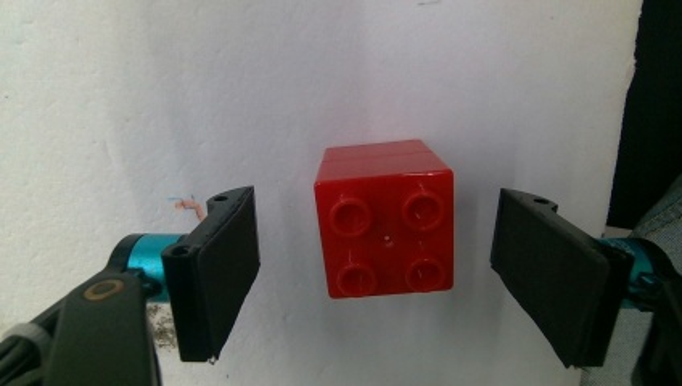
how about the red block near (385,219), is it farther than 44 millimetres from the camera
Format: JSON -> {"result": true}
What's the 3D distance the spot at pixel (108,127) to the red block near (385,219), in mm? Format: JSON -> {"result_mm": 99}
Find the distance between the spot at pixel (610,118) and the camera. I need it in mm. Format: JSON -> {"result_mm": 112}
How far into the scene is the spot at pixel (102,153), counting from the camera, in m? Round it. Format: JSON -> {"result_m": 0.12}
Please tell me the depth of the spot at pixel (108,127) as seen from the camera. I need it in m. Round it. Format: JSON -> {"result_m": 0.12}
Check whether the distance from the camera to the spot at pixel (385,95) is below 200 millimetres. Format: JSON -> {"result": true}
